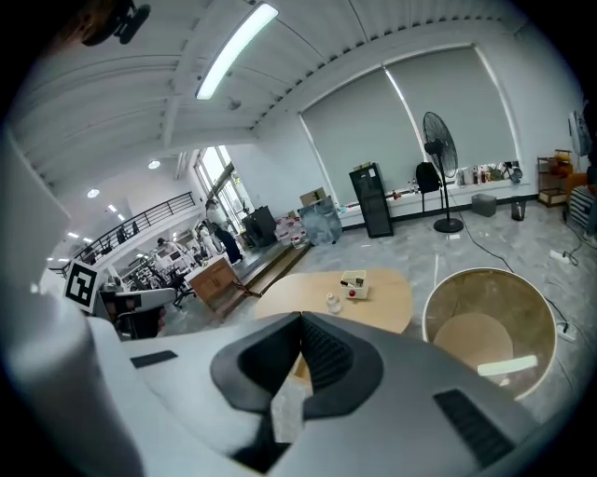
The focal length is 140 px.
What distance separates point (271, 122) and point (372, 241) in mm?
3164

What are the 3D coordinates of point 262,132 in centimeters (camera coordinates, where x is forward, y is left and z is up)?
(271.9, 89.4, 252.7)

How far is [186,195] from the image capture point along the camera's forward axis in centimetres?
623.3

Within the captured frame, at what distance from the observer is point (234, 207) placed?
526.0 centimetres

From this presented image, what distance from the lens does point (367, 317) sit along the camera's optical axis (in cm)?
56.5

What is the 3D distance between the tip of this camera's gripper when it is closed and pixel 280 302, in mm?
927

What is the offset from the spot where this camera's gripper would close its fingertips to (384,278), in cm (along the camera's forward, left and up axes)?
(61.8, -48.3, -15.4)

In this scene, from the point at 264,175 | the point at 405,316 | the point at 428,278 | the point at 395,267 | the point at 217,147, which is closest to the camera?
the point at 405,316

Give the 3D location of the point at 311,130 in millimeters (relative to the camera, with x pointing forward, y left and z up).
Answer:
(2390, -195, 2227)

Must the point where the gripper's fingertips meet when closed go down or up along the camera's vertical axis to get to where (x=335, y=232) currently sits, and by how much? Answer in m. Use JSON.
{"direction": "up", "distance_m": 0.232}

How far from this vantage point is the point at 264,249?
10.337 feet

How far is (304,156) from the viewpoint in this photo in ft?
8.522

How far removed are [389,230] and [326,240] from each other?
112.7 centimetres

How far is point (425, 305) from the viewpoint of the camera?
0.465 metres

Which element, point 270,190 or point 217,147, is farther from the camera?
point 217,147

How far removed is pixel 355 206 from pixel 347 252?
117.0 centimetres

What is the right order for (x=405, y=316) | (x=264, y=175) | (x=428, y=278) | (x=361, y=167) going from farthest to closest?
(x=264, y=175) > (x=361, y=167) > (x=428, y=278) > (x=405, y=316)

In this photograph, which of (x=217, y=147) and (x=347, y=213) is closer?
(x=347, y=213)

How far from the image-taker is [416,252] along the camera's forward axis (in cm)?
137.1

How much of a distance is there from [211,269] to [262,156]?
2826 mm

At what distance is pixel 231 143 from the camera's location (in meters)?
2.491

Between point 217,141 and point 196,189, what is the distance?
560.7 cm

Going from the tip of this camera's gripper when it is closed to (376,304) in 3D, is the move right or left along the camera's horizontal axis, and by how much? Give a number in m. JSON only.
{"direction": "right", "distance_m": 0.370}

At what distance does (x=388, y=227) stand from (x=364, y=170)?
894 millimetres

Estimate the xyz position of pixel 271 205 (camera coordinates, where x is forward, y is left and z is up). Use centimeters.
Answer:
(368.9, 79.3, 98.6)

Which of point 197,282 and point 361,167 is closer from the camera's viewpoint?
point 197,282

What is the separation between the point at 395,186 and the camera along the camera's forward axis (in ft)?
7.073
